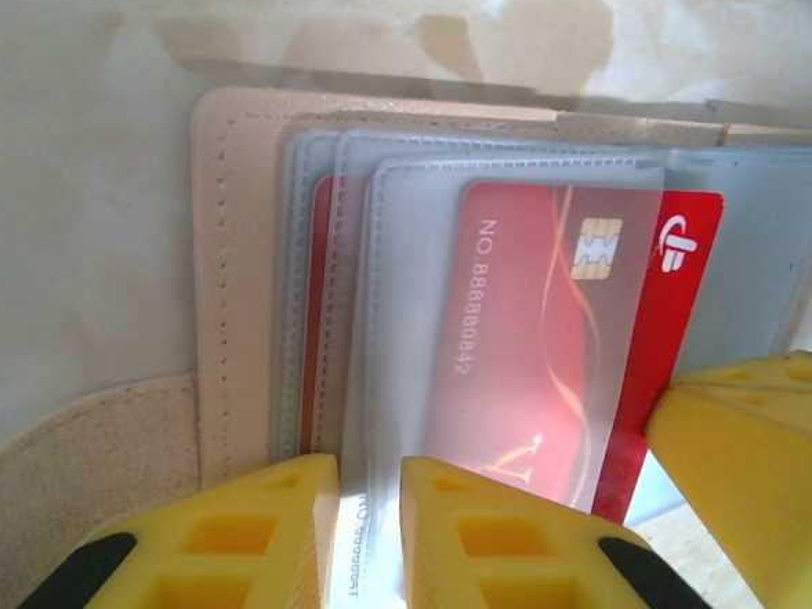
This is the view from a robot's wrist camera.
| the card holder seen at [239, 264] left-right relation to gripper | Left |
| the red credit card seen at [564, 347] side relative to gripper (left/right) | Right |
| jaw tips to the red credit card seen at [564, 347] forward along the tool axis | 17 mm |
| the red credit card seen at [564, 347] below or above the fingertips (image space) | Above |
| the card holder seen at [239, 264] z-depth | 80 mm |
